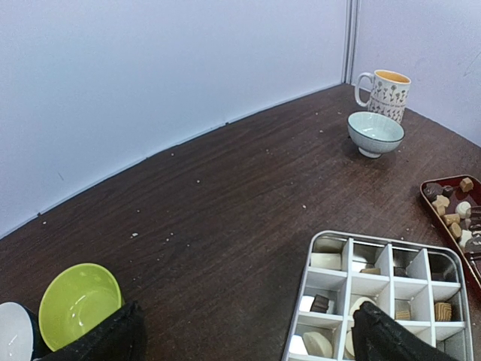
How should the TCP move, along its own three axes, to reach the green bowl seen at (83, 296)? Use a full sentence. It's 20.4 centimetres to the left, 13.7 centimetres down and 10.5 centimetres forward.
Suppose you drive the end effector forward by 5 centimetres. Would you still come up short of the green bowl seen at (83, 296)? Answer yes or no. Yes
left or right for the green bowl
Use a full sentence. For alignment with the green bowl, the direction of travel is left.
